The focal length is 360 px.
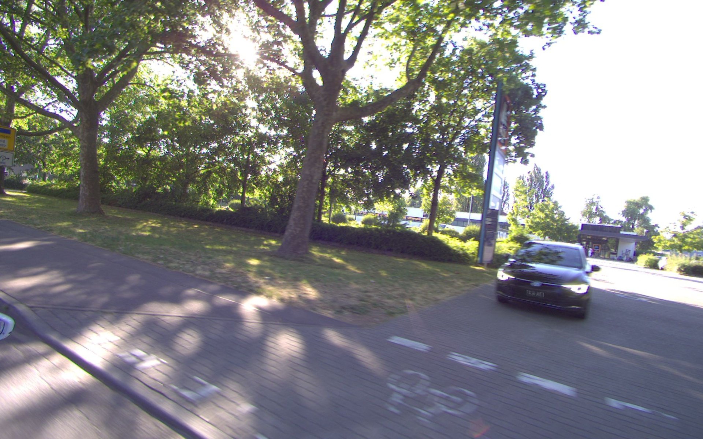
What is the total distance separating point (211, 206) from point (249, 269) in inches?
868

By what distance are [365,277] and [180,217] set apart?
20.9 meters

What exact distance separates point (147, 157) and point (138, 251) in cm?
3107

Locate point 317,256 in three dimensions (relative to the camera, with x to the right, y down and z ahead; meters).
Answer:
(-1.13, 0.85, 11.68)

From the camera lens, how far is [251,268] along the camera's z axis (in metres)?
8.19

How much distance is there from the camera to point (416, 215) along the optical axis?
7886cm

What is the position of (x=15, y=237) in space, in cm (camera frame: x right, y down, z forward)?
(-876, 20, 938)

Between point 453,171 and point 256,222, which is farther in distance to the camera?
point 256,222

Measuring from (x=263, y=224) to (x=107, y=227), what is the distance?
323 inches

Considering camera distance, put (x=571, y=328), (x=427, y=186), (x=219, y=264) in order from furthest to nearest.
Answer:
1. (x=427, y=186)
2. (x=219, y=264)
3. (x=571, y=328)

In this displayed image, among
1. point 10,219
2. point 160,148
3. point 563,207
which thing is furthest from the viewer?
point 563,207

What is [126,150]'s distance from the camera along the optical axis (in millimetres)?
33328

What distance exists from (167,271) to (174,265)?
1.90 feet

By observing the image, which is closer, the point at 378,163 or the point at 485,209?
the point at 485,209

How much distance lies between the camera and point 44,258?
7.12 meters

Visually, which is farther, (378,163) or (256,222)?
(256,222)

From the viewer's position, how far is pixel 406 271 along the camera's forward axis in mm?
11085

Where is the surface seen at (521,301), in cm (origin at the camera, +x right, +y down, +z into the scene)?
(345, 142, 737)

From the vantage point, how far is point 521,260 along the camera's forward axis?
847cm

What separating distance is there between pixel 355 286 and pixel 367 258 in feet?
19.3

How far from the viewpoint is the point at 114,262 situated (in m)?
7.46

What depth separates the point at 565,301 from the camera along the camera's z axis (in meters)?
6.93

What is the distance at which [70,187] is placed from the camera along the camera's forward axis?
116 ft
